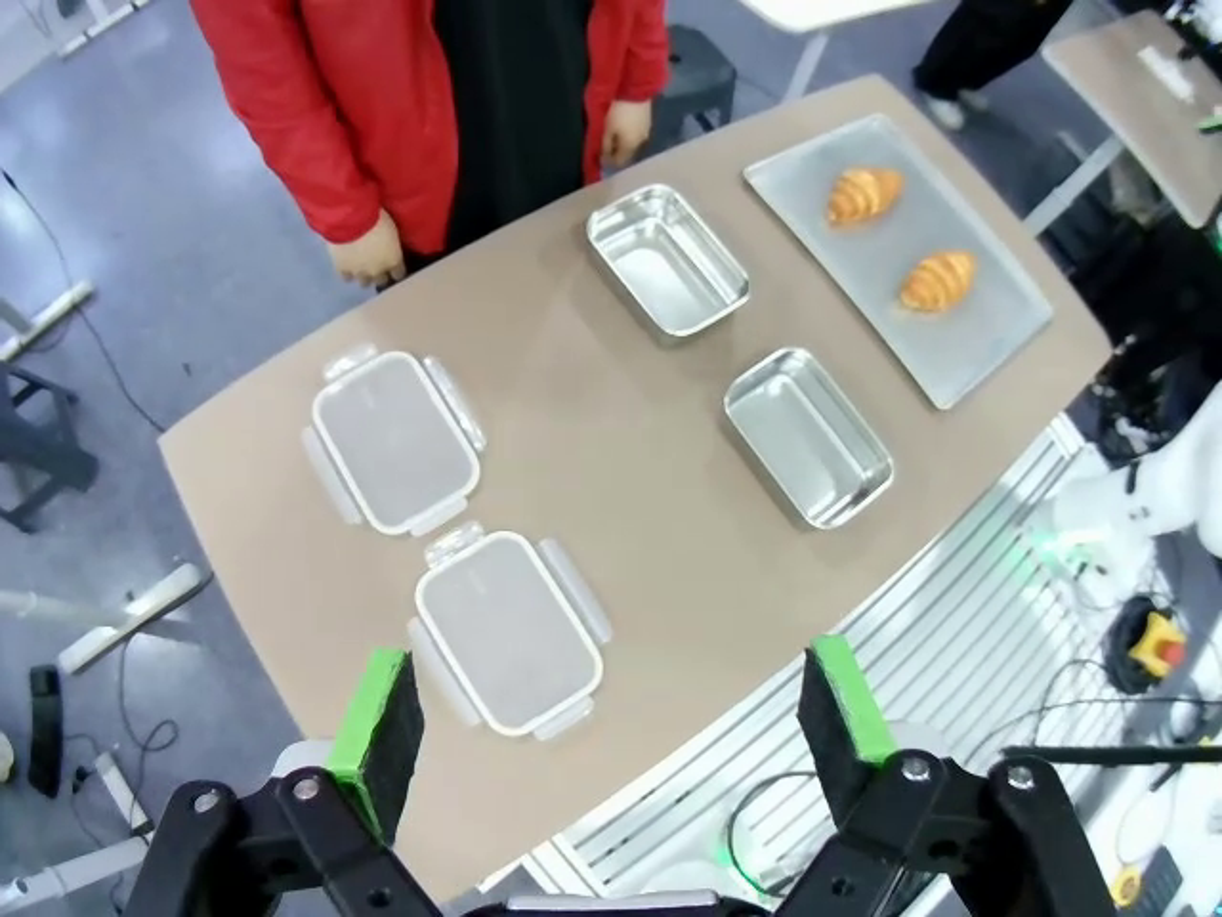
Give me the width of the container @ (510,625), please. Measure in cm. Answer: 18.2 centimetres
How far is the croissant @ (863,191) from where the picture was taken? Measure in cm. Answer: 82.5 centimetres
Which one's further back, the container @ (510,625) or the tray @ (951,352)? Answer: The tray
